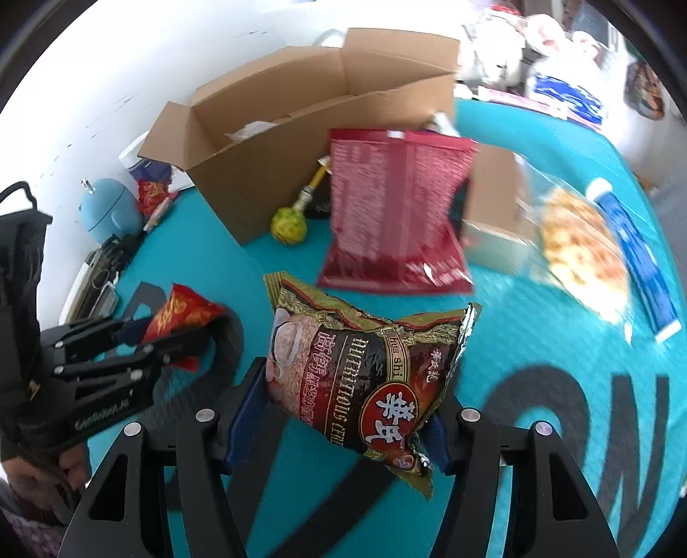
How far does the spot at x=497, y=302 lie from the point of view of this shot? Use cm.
Around 14.1 cm.

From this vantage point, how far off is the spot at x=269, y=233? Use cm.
Around 21.4 cm.

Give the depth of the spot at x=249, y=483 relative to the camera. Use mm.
Around 110 mm.

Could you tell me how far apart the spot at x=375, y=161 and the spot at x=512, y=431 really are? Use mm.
Around 162 mm.

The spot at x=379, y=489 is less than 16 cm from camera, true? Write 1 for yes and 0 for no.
1

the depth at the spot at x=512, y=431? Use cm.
Around 6.4 cm.

